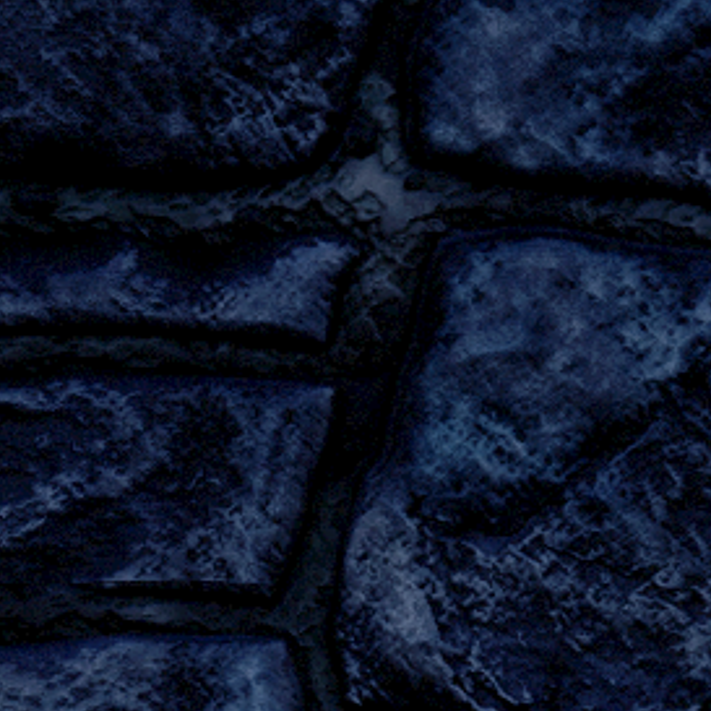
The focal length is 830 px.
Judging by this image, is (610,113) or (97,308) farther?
(97,308)

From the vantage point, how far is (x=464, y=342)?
105 centimetres

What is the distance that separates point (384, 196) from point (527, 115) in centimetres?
21

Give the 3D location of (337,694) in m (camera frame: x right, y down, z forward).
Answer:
(-0.02, 0.45, 1.08)

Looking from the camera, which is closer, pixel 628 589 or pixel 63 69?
pixel 628 589

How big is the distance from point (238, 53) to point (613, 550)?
31.3 inches

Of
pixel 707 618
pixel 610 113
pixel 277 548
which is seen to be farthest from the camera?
pixel 277 548

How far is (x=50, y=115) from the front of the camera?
1.15 meters

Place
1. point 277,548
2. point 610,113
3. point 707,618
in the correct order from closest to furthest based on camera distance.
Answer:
point 707,618 → point 610,113 → point 277,548

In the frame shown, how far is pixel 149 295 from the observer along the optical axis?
116 centimetres

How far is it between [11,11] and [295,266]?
0.44 meters

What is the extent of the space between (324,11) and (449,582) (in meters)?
0.74

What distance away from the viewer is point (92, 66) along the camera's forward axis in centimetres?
116

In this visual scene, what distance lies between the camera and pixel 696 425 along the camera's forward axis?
963 mm

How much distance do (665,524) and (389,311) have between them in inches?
17.4

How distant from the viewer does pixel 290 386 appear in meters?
1.12

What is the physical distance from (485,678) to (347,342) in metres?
0.47

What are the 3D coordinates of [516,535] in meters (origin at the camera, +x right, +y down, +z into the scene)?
(0.21, 0.23, 1.02)

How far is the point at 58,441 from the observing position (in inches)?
45.0

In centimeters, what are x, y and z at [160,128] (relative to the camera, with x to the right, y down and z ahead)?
(-23, -28, 116)

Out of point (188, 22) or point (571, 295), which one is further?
point (188, 22)

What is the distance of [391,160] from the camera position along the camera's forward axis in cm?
109

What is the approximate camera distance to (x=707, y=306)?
965 millimetres
